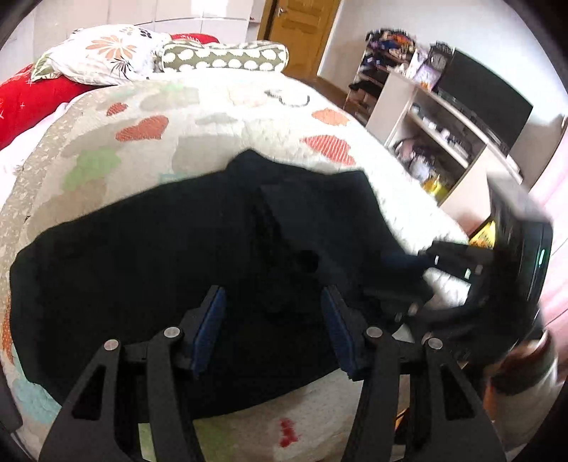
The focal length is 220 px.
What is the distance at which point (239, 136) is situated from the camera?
0.951 ft

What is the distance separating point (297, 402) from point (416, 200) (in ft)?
1.088

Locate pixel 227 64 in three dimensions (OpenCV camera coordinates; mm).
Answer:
(-137, -503, 503)

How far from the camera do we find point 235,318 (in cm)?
13.6

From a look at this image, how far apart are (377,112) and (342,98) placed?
0.993 m

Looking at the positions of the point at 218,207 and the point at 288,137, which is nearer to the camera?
the point at 218,207

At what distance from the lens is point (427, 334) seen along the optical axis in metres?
0.106

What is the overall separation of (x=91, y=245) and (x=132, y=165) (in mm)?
136

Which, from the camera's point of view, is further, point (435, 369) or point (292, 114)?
point (292, 114)

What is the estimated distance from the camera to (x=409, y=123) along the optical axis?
1.232m

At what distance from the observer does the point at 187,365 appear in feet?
0.198

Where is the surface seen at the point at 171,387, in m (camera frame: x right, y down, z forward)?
(-0.030, 0.045, 0.047)

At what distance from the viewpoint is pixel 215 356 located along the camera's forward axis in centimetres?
11.7

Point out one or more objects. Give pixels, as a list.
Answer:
- dark screen (476,103)

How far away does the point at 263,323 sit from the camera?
0.452 ft

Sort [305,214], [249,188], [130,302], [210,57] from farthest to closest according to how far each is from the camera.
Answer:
[210,57] → [249,188] → [305,214] → [130,302]

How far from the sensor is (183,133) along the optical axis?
276 millimetres

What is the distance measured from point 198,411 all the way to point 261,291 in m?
0.094
